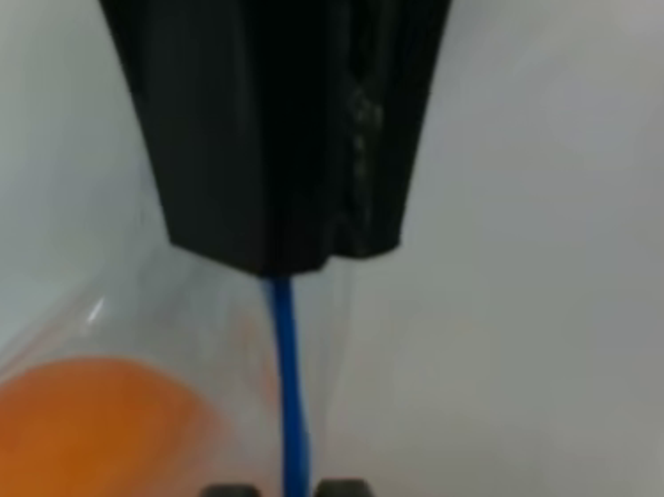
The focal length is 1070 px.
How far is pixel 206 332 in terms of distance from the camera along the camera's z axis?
0.303 meters

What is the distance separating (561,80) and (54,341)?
0.596 ft

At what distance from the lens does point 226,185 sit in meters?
0.102

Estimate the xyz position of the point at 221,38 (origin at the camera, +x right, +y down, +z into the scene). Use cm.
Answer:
(-1.0, -1.8, 9.5)

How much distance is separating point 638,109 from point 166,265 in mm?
146

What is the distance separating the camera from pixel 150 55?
10.6cm

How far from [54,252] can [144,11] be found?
271 mm

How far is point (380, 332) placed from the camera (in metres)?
0.268

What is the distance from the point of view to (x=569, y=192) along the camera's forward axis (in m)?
0.250

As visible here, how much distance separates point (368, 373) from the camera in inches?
10.46

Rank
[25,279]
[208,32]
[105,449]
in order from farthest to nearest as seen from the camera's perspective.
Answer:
[25,279] > [105,449] > [208,32]

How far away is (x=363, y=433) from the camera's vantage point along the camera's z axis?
0.855 feet

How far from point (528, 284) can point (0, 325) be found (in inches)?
7.89

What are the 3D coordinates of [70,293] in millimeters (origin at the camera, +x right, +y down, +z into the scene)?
(-86, 15, 349)

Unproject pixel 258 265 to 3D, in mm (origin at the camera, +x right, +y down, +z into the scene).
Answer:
(-7, 2, 102)

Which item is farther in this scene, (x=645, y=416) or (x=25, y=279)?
(x=25, y=279)

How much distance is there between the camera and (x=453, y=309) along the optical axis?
257 millimetres

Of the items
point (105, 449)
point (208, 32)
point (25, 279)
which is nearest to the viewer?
point (208, 32)

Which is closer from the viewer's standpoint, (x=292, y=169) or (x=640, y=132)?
(x=292, y=169)

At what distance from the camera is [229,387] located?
0.948 feet

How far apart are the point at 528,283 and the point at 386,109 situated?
15.5 centimetres

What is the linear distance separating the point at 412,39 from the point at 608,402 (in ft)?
0.479

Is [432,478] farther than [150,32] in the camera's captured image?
Yes
